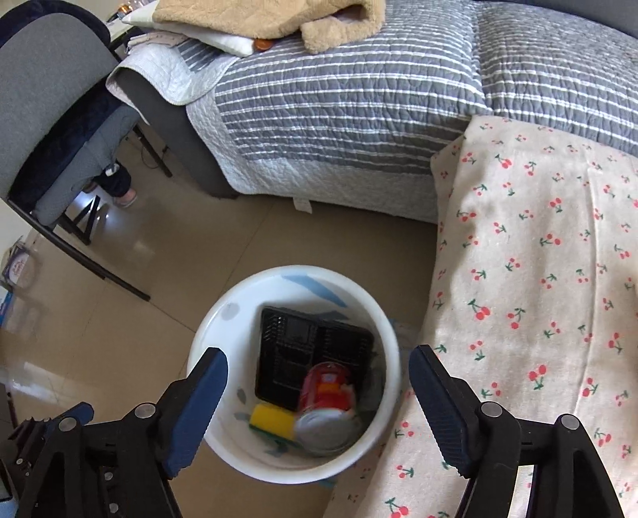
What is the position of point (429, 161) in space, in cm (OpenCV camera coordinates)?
(15.2, -14.8, 36.0)

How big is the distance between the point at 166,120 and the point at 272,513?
866 mm

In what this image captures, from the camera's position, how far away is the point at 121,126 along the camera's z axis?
512mm

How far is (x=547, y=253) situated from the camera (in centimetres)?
17.2

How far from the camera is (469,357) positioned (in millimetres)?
165

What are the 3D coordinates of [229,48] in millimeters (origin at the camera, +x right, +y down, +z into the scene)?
(-170, -411, 405)

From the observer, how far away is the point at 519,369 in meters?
0.146

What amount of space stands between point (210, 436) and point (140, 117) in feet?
2.483

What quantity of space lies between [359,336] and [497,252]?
14.0 cm

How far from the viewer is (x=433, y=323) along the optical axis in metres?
0.190

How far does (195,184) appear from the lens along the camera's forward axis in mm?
954

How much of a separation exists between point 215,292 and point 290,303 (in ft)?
1.464

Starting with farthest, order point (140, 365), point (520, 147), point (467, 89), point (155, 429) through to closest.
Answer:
point (140, 365), point (467, 89), point (520, 147), point (155, 429)

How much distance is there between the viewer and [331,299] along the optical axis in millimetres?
274

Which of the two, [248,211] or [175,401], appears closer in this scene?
[175,401]

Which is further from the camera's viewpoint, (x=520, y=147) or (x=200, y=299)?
(x=200, y=299)

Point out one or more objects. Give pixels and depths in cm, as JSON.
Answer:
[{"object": "black tray", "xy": [303, 351], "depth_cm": 28.4}, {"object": "cherry-print cloth", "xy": [538, 279], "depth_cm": 16.7}, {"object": "red can", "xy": [325, 389], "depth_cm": 23.8}, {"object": "white bin", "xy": [223, 450], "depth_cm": 18.7}, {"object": "yellow sponge", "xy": [271, 416], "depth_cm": 25.2}]

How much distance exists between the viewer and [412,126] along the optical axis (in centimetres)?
32.4
